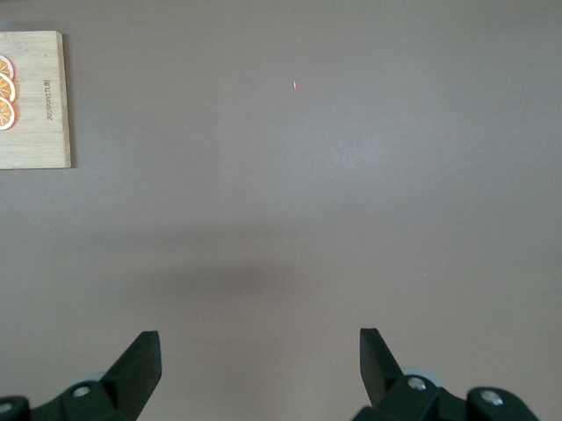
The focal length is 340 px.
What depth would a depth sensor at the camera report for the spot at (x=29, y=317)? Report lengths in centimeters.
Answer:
65.6 centimetres
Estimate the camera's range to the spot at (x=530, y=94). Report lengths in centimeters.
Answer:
57.9 centimetres
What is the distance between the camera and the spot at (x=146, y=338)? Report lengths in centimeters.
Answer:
13.7 centimetres
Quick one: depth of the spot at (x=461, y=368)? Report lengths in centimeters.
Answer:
63.1 centimetres
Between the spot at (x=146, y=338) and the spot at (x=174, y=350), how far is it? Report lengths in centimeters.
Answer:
57.8 centimetres
